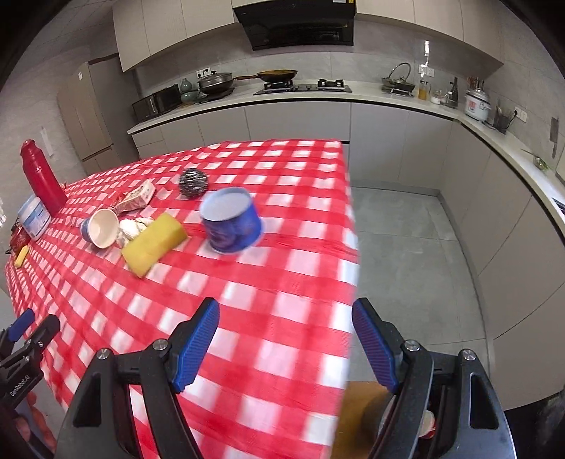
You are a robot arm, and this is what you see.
the point at [389, 119] depth estimate (m):
1.21
point-to-point distance the point at [272, 176]–the point at [374, 135] (m):
1.34
depth to the point at [272, 176] (m):
0.38
foreground pick, the point at [224, 138] vs the point at [397, 302]:
point at [397, 302]
the point at [202, 158] camera distance (m):
0.48
depth of the point at [131, 126] (m):
1.63
the point at [202, 158] ↔ the point at [397, 302] distance (m):
1.13
